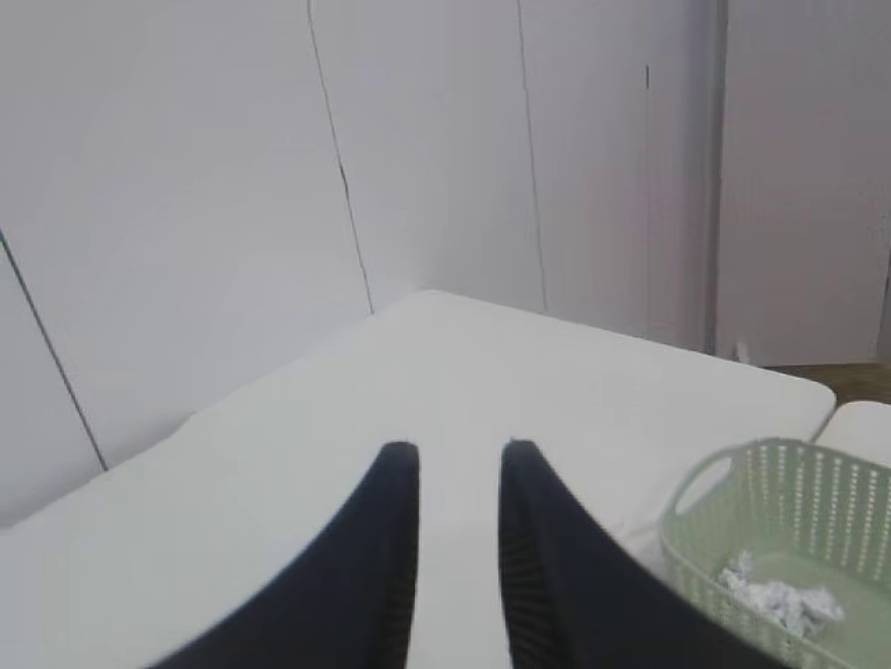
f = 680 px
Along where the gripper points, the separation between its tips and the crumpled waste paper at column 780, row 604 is 22 cm.
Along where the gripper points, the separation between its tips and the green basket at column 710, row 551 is 28 cm.
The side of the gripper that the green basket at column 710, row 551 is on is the right.
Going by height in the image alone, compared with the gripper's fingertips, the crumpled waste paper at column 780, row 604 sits lower.
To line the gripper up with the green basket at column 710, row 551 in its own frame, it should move 18 cm to the right and 25 cm down.
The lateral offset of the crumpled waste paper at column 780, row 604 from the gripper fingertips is 19 cm to the right.
